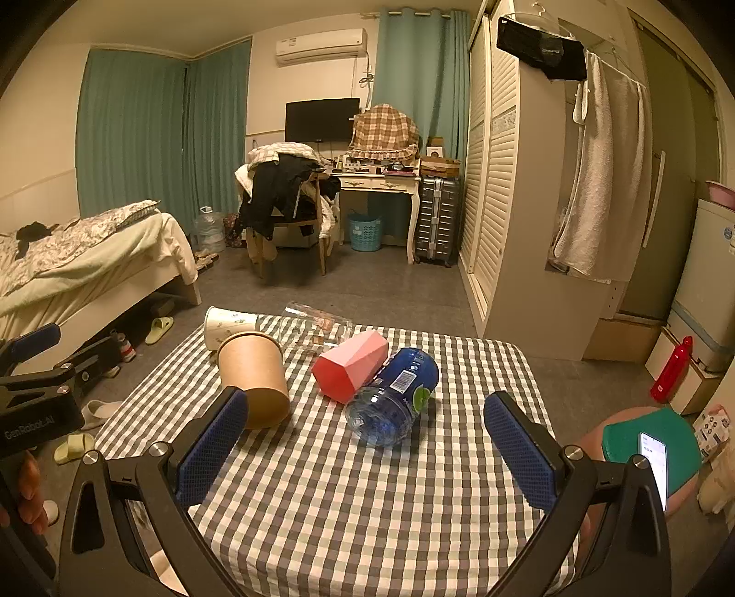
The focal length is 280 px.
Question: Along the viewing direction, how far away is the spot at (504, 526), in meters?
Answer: 0.19 m, roughly.

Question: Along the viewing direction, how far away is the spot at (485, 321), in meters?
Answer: 1.24 m, roughly.

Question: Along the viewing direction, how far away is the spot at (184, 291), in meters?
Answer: 1.54 m, roughly.

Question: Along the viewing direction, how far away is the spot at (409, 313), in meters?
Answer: 1.60 m, roughly.

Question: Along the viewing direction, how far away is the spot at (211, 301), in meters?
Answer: 1.63 m, roughly.

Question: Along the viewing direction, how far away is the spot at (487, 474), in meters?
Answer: 0.24 m, roughly.

